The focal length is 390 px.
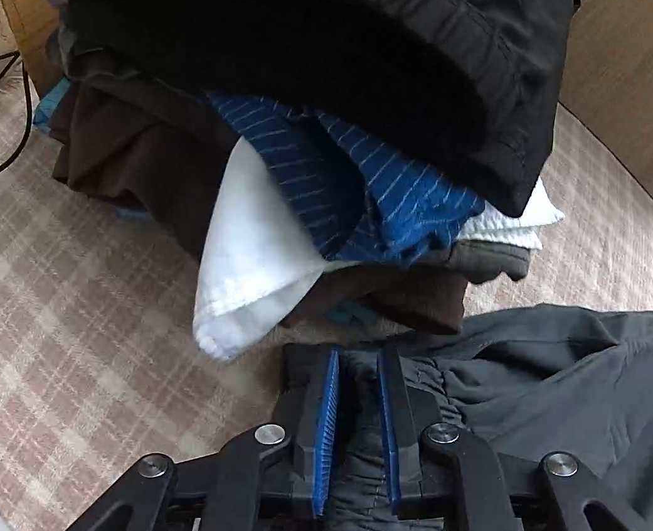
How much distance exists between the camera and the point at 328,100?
96mm

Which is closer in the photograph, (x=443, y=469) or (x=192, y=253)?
(x=443, y=469)

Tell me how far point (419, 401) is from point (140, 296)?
0.140 meters

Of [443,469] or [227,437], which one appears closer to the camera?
[443,469]

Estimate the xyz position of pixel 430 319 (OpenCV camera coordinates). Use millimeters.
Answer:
(45, 24, 164)

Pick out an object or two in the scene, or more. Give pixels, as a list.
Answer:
- dark grey garment [586,397]

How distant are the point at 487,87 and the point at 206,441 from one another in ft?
0.559

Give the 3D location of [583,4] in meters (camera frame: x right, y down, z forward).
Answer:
(0.249, -0.261, 0.252)

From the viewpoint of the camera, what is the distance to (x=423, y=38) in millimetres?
68

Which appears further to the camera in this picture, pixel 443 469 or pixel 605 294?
pixel 605 294

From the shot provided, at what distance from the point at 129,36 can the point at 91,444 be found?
16.8cm

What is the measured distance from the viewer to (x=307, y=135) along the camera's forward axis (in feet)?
0.343

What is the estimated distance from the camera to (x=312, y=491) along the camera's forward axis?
6.5cm

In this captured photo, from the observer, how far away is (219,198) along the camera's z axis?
103 millimetres

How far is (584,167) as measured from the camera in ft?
1.000

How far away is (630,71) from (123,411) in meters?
0.500

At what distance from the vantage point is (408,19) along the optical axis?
68 millimetres

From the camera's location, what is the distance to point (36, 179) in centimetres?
17.2
